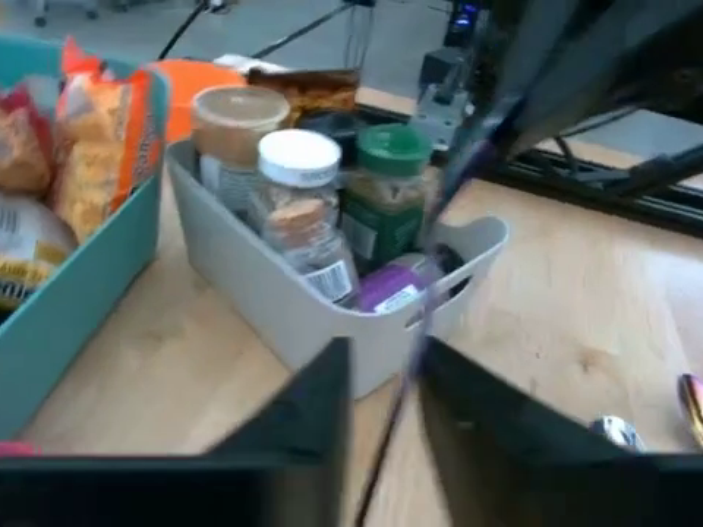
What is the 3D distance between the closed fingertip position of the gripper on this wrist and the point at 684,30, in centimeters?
11.9

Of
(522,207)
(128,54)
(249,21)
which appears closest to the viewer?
(522,207)

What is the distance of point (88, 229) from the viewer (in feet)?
0.881

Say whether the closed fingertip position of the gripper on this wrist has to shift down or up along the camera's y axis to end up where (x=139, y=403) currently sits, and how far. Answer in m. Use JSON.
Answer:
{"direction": "down", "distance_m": 0.054}

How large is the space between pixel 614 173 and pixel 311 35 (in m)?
3.569

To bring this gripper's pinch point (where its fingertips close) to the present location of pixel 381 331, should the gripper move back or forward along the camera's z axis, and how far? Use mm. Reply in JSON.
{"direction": "forward", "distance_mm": 119}

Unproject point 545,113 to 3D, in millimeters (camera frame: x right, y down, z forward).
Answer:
(48, -37, 118)

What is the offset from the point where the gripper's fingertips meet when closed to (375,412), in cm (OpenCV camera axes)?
(0.7, 6.3, 15.7)

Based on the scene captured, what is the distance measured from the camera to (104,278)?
0.842 feet

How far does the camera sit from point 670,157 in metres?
0.451

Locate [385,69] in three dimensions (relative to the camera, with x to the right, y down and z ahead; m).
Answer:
(0.218, -1.247, 3.072)

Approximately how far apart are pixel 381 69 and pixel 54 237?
307.4cm

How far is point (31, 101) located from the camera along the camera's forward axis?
23.9 cm

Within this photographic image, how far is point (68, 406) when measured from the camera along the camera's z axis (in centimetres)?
24.1

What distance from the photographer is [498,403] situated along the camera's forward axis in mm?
72

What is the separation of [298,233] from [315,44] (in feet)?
11.753

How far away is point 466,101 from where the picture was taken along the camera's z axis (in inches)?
21.86

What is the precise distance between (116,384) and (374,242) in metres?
0.168

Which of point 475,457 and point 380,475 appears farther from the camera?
point 380,475

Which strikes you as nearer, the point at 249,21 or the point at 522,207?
the point at 522,207

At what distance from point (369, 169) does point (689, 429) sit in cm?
24.6

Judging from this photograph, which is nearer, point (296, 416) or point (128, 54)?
point (296, 416)

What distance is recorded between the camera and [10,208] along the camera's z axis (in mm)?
257

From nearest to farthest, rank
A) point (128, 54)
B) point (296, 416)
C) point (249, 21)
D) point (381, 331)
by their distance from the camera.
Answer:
point (296, 416) → point (381, 331) → point (128, 54) → point (249, 21)

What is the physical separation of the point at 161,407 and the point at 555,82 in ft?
0.768

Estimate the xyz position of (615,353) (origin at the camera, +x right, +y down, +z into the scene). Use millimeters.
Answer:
(181, 62, 330)

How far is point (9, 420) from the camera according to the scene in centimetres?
20.7
